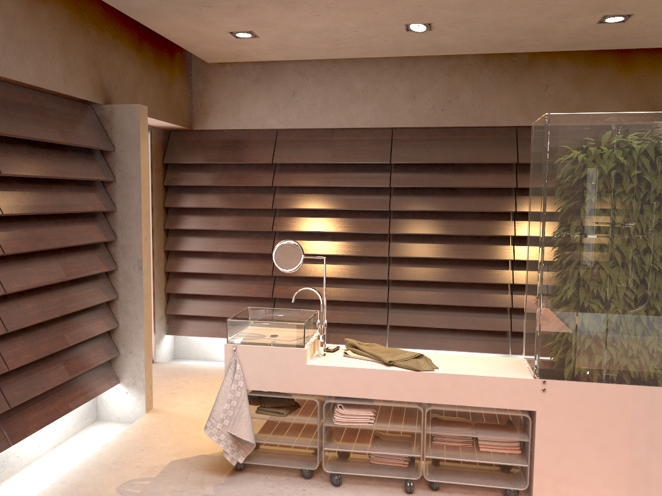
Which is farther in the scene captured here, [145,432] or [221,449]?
[145,432]

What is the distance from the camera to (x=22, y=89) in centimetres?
303

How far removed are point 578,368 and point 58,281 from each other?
8.80 ft

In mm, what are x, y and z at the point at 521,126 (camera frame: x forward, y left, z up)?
(4499, -1494, 956)

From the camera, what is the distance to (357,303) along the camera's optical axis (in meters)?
4.83

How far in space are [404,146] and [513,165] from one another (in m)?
0.87

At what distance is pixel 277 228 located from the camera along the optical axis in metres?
4.82

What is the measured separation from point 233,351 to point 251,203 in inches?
85.5

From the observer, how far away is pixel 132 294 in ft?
12.2

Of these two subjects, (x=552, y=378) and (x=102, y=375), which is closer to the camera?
(x=552, y=378)

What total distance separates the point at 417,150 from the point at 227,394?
2.62 m

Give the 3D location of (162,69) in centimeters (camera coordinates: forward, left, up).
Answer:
(439, 129, 137)

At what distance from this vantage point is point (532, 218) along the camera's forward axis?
9.14 feet

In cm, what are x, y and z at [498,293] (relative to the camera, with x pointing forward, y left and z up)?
(459, -134, -36)

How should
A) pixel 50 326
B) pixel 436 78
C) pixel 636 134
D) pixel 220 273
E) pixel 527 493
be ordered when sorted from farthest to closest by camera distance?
1. pixel 220 273
2. pixel 436 78
3. pixel 50 326
4. pixel 527 493
5. pixel 636 134

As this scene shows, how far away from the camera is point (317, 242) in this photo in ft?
15.8

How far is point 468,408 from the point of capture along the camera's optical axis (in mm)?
2728

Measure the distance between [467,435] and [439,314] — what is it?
6.62 ft

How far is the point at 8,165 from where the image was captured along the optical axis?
109 inches

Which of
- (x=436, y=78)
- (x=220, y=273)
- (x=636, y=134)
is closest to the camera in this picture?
(x=636, y=134)

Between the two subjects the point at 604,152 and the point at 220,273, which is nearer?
the point at 604,152

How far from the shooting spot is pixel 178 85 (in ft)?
15.3

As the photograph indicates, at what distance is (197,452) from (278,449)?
0.49 metres
